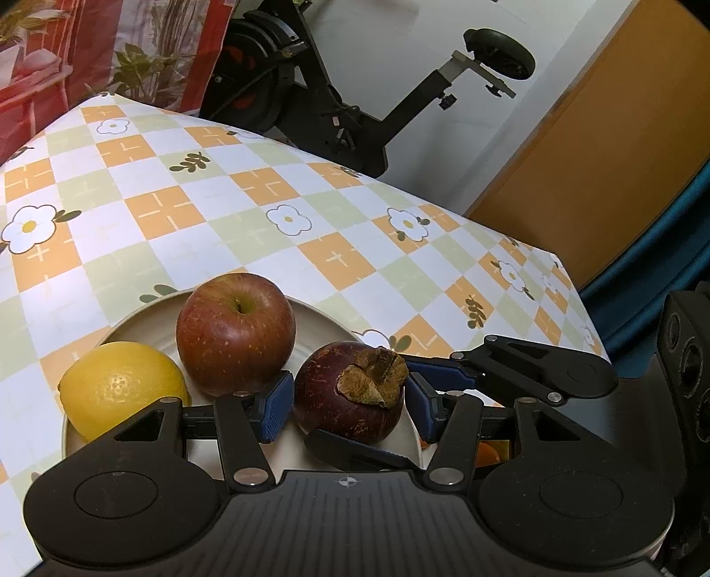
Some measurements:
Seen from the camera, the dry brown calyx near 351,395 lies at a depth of 14.0 cm.
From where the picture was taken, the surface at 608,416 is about 10.9 cm away.
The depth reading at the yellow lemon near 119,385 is 10.7 cm.
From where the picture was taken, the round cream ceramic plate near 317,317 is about 20.8 cm away.
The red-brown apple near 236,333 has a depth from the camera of 14.4 cm.
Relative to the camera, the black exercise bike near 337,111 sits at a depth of 71.6 cm.
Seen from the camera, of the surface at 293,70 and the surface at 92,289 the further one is the surface at 293,70.
